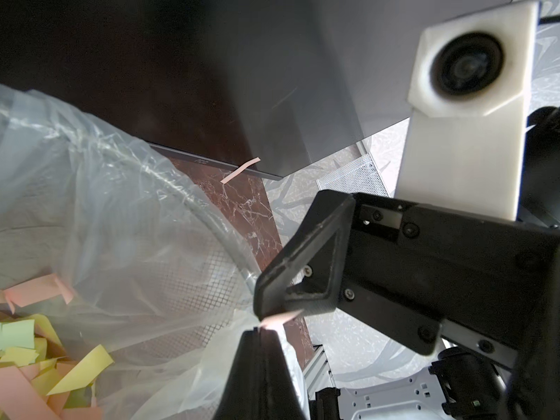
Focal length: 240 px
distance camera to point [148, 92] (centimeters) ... 16.5
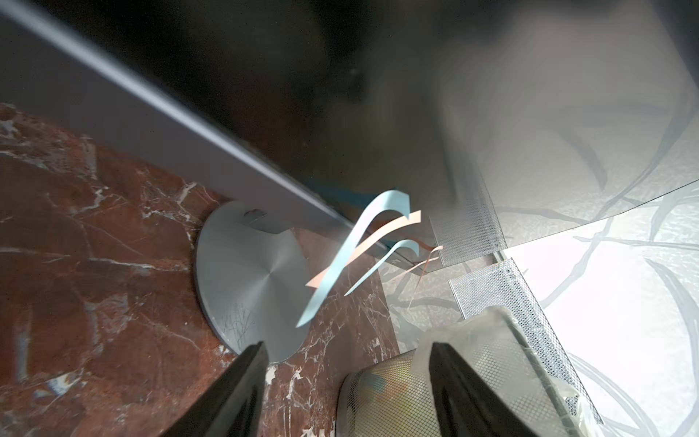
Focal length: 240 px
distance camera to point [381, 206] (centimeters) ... 11.1
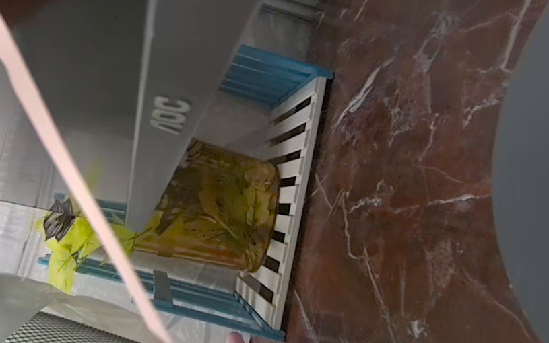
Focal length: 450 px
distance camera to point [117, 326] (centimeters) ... 30.8
